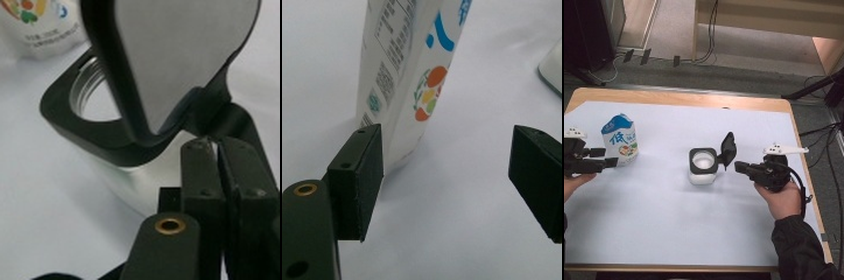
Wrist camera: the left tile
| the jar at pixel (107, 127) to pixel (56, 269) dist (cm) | 11.0 |
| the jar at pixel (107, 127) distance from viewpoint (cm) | 15.7 |
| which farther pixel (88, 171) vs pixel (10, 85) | pixel (10, 85) |
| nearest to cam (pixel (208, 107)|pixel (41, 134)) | pixel (208, 107) |
